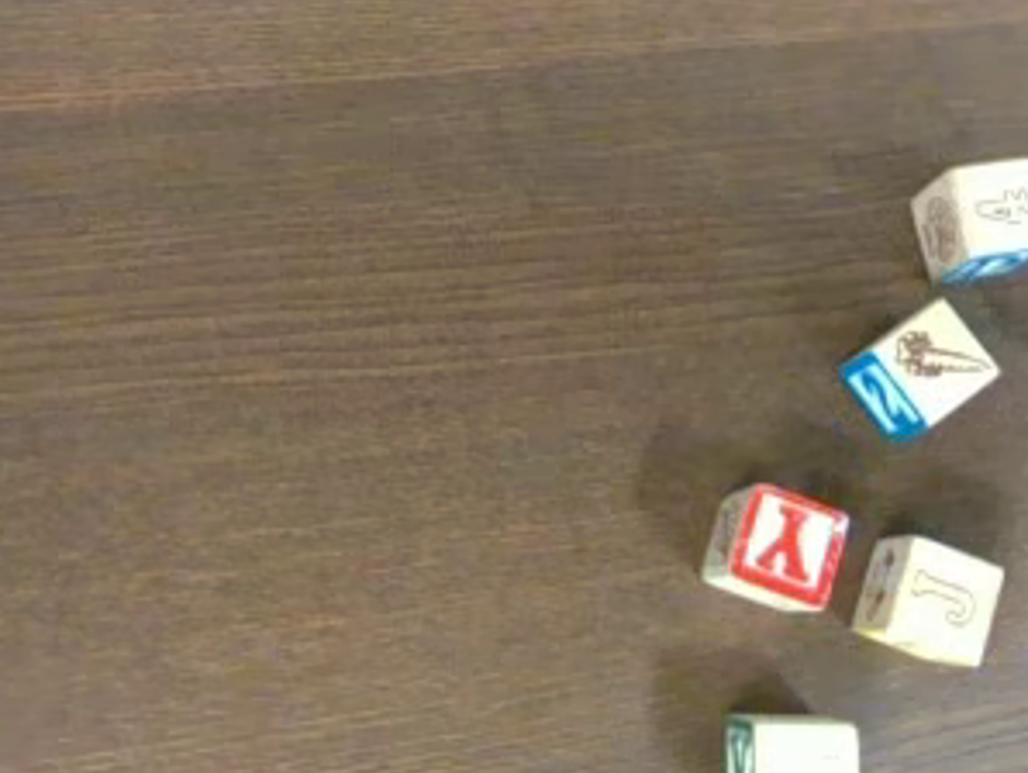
Operator: 9 cm wide hole, the red-lettered cube at column 781, row 529 pass or not
Write 1 for yes and 0 for no.
Robot: 1
Operator: What's the z-distance of the red-lettered cube at column 781, row 529 from the camera? [cm] Just the number.
Robot: 33
